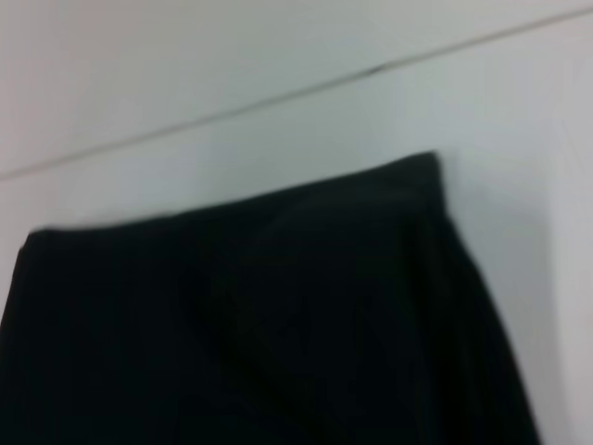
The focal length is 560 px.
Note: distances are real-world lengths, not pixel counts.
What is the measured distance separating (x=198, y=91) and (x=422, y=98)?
0.520ft

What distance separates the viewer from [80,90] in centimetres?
44.3

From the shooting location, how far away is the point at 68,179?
0.403 metres

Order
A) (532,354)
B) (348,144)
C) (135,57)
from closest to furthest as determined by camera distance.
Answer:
(532,354) < (348,144) < (135,57)

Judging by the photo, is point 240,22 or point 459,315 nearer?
point 459,315

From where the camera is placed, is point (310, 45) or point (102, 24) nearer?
point (310, 45)

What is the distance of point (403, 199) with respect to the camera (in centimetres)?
27.2

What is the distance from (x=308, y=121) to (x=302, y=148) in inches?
0.71

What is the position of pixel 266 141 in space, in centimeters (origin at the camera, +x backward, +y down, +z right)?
(-33.2, -4.9, -2.2)

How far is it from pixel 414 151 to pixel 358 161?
1.19 inches

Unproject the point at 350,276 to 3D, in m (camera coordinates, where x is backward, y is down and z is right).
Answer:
(-0.268, 0.025, 0.023)

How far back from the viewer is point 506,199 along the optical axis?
0.822 ft

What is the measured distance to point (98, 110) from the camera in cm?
42.0

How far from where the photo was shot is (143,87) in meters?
0.407

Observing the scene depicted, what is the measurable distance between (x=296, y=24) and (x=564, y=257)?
22.3 centimetres

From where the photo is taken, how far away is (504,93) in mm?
274

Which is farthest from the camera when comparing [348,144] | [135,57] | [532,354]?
[135,57]

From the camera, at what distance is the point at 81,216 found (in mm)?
378

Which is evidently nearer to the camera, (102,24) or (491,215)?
(491,215)

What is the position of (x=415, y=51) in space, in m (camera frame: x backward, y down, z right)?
(-0.310, -0.095, 0.062)

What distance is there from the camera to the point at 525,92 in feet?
0.883

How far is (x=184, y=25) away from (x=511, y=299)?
30.8 centimetres

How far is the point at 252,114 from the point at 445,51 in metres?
0.119
